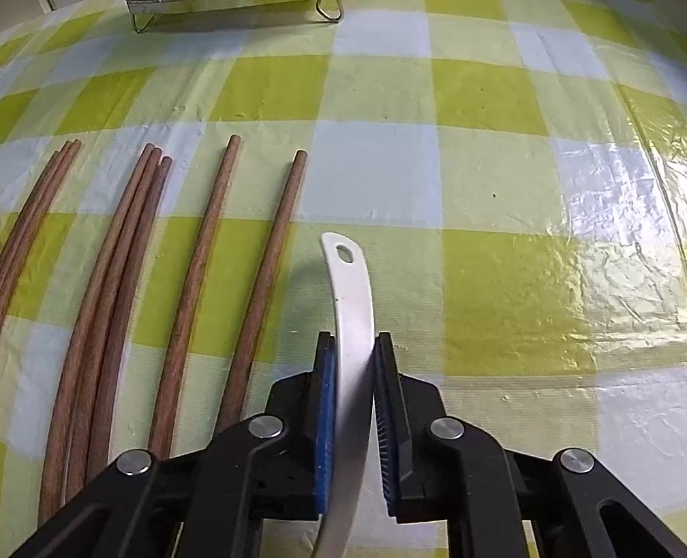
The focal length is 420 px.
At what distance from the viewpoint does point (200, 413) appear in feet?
0.436

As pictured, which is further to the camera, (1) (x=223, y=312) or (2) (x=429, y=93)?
(2) (x=429, y=93)

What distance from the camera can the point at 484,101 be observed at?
192mm

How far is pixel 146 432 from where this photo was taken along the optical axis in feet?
0.427

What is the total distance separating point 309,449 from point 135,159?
17.4 cm

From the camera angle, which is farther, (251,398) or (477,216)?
(477,216)

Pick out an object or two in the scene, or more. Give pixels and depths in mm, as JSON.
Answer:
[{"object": "chopsticks", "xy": [107, 311], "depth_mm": 147}]

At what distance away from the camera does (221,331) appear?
5.75 inches

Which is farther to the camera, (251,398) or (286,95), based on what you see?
(286,95)

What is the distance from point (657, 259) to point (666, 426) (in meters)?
0.073

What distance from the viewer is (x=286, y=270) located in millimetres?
155

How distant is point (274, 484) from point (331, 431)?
0.025 meters

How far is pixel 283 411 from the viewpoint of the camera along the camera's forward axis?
0.089m

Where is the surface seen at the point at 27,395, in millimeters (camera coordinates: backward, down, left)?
(-136, 52, 133)

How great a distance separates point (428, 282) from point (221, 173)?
0.098 meters

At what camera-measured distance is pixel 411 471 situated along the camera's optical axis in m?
0.073

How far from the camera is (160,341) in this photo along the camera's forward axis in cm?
14.5

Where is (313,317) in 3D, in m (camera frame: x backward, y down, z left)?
(-0.147, 0.013, 0.010)
